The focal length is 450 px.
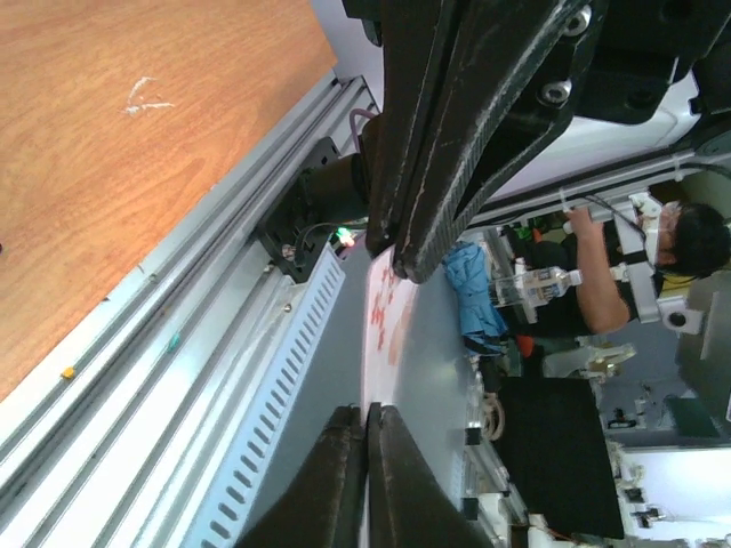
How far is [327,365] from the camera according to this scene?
0.423 meters

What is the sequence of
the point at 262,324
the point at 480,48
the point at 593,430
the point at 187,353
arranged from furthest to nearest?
the point at 593,430 > the point at 262,324 > the point at 187,353 > the point at 480,48

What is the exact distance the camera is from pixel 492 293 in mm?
971

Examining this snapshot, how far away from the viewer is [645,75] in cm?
11.6

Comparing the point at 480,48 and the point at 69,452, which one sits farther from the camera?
the point at 69,452

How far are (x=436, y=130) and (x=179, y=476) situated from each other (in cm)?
26.2

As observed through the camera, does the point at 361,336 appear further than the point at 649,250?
No

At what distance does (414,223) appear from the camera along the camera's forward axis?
8.9 centimetres

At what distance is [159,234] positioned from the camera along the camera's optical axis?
29.3 centimetres

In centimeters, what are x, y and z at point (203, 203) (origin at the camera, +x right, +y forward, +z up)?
(-11.9, 33.6, 5.0)

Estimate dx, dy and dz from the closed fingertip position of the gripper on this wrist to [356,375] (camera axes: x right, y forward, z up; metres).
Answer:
(-0.006, 0.378, -0.077)

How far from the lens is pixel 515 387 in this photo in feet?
4.849

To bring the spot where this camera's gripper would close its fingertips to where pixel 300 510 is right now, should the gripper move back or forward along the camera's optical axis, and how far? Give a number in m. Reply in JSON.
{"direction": "back", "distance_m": 0.040}

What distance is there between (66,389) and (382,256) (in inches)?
8.50

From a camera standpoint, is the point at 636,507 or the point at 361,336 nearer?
the point at 361,336

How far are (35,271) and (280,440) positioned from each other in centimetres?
20.5

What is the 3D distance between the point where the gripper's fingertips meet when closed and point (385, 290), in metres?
0.030

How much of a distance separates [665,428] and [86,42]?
3.835m

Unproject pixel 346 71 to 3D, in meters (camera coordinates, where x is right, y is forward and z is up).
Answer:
(-0.023, 0.673, 0.301)

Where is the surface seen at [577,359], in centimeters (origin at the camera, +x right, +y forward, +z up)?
(144.0, 297.3, -59.2)

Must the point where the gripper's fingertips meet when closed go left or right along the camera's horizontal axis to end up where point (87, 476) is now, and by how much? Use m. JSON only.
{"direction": "left", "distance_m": 0.139}

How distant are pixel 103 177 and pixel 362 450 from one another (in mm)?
259

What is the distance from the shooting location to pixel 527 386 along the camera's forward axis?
57.60 inches

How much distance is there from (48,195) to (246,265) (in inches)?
5.81

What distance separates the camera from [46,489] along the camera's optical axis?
207 millimetres

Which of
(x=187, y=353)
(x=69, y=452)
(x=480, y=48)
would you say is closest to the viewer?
(x=480, y=48)

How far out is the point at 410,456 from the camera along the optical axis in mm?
70
